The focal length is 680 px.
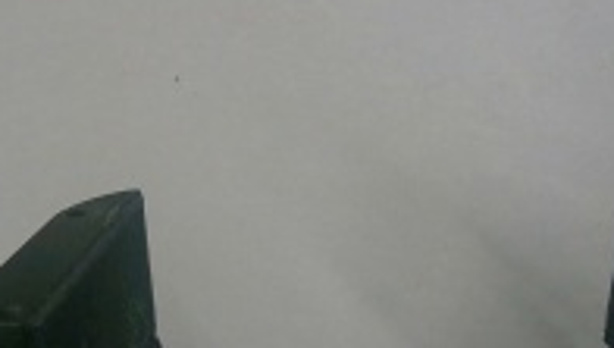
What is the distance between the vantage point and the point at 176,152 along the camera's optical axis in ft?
0.587

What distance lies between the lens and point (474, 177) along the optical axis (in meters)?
0.147

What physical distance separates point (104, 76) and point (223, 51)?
0.038 metres

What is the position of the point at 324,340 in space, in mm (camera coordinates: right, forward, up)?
(4, 141, -35)

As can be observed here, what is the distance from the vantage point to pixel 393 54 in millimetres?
169

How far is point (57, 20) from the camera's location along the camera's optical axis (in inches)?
8.65

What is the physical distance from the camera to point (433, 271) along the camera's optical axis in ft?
0.459

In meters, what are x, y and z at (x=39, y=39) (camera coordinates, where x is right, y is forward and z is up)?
(-0.082, 0.219, 0.041)

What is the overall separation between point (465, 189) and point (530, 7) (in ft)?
0.159

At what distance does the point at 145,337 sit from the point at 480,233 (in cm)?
7.3

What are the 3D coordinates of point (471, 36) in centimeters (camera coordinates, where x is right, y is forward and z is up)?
(3.9, 16.4, 3.2)

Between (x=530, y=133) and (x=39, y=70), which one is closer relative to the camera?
(x=530, y=133)

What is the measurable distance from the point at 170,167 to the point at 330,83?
0.151ft

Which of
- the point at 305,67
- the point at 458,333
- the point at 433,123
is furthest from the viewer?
the point at 305,67

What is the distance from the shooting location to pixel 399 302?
0.139 metres

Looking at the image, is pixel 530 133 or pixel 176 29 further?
pixel 176 29

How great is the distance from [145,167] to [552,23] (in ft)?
0.348

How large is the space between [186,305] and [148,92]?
65 mm

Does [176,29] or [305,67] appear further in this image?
[176,29]

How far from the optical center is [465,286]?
136 millimetres

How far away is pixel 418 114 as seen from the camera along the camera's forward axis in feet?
0.521

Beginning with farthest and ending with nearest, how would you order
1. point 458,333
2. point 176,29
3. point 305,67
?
point 176,29 > point 305,67 > point 458,333

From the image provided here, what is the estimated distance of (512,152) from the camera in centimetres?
14.6
